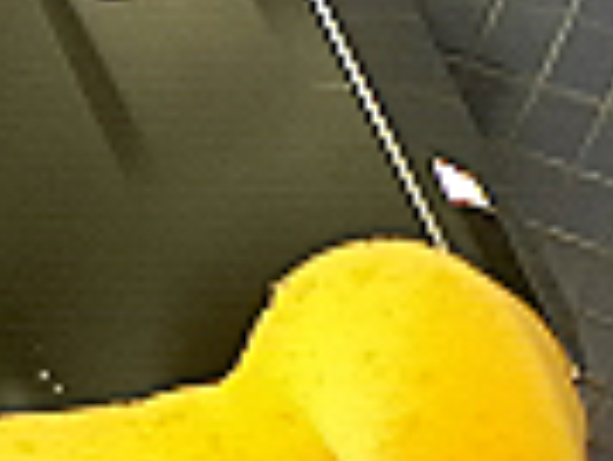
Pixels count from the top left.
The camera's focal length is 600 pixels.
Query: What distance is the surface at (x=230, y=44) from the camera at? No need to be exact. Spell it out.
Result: twenty-two centimetres
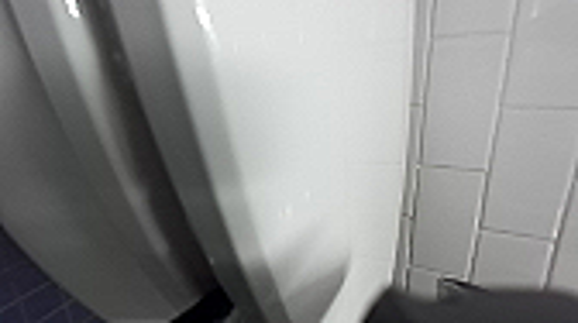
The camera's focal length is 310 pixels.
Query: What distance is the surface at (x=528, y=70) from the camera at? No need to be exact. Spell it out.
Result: thirty-four centimetres
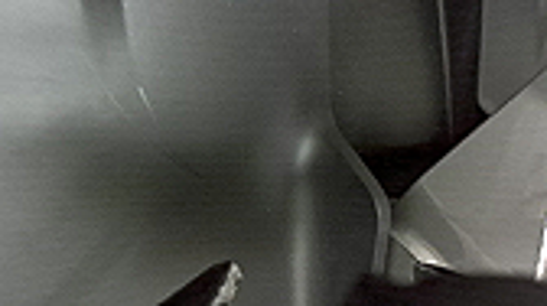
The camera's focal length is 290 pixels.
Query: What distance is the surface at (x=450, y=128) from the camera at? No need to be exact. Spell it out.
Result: thirty-one centimetres
